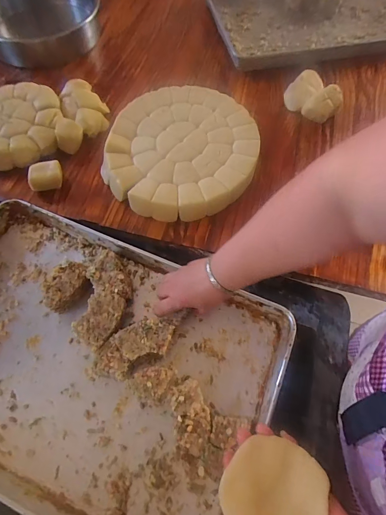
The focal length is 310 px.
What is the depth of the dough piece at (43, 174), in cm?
62.9
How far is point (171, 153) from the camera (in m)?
0.624
